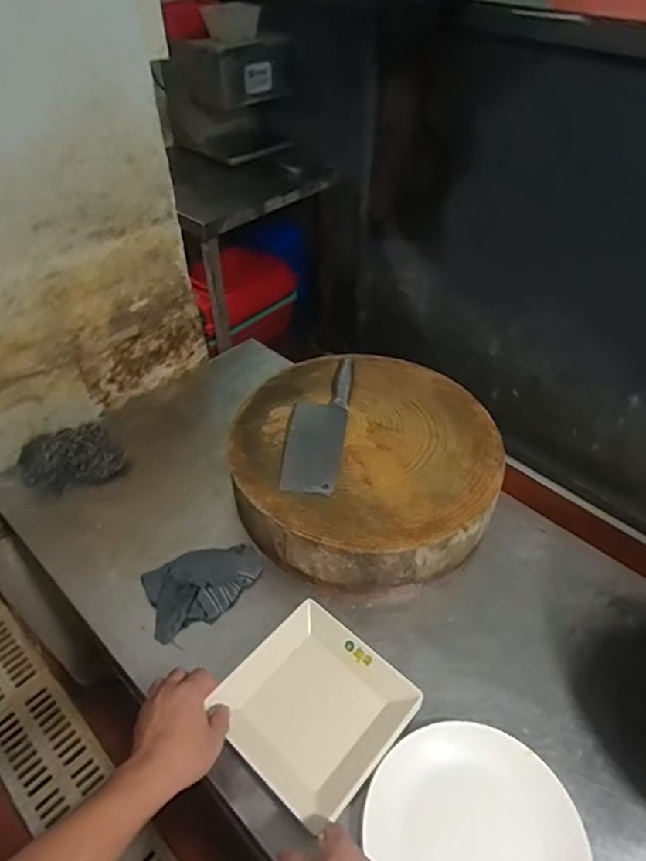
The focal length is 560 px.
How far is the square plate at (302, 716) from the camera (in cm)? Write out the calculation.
Edge pixels: (251, 653), (372, 773)
True size ~ 20.2 cm
Size in the image = sqrt((372 - 251)**2 + (773 - 653)**2) = 170 px
Depth = focal length * true size / size in the image = 560 * 20.2 / 170 = 66.5 cm
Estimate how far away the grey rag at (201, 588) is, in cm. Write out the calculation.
Edge pixels: (153, 608), (260, 558)
True size ~ 17.0 cm
Size in the image = sqrt((260 - 153)**2 + (608 - 558)**2) = 118 px
Depth = focal length * true size / size in the image = 560 * 17.0 / 118 = 80.7 cm
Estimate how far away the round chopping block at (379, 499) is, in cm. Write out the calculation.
Edge pixels: (229, 471), (505, 471)
True size ~ 43.6 cm
Size in the image = 505 - 229 = 276 px
Depth = focal length * true size / size in the image = 560 * 43.6 / 276 = 88.5 cm
